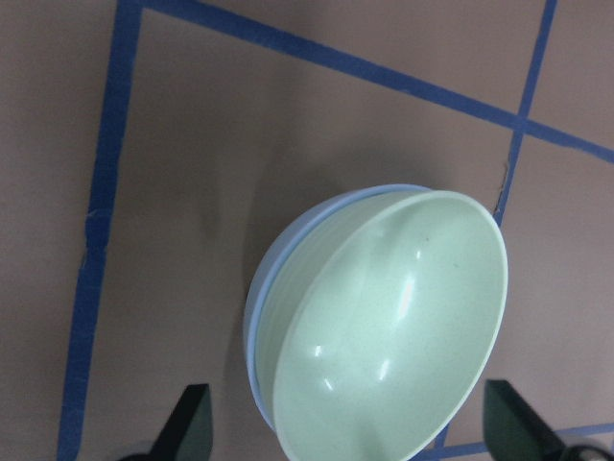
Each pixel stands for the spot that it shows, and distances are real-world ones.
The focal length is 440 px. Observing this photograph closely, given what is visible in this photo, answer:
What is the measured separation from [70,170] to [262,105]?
0.300 feet

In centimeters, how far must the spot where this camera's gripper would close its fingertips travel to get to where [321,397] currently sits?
8.4

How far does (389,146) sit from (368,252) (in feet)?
0.202

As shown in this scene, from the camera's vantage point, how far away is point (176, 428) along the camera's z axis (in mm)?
118

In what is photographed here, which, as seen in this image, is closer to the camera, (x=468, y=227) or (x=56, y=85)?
(x=56, y=85)

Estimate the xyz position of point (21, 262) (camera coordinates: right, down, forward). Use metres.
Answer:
(-0.123, 0.013, 0.189)

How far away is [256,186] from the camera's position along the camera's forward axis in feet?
0.738

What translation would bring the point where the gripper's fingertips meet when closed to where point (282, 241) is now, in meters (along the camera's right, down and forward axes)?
(-0.025, -0.053, 0.039)

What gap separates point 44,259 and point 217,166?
0.086 meters

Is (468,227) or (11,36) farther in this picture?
(468,227)

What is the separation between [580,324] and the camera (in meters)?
0.371

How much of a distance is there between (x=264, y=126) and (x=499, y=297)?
0.487 feet

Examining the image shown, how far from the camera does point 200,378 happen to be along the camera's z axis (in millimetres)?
234

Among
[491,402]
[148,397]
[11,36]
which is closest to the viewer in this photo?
[491,402]

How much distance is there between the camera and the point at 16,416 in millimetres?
200

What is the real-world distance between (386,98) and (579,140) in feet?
0.564

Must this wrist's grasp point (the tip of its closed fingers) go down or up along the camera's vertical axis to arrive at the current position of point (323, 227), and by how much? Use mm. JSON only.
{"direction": "up", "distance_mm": 60}

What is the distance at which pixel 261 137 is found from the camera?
22.1 cm

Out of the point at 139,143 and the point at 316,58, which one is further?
the point at 316,58

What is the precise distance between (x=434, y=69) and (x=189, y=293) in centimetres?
18.5

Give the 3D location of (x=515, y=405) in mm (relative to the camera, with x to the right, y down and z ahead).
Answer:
(58, 49, 125)

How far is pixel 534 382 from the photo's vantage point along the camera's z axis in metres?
0.359

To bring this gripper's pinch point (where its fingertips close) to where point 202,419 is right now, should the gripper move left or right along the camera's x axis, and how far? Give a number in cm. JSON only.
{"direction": "left", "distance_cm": 4.5}

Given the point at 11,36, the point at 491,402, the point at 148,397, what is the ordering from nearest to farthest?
the point at 491,402 → the point at 11,36 → the point at 148,397

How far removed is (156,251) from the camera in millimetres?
211

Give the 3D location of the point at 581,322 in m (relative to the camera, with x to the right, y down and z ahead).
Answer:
(0.228, 0.075, 0.371)

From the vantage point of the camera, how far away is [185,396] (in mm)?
136
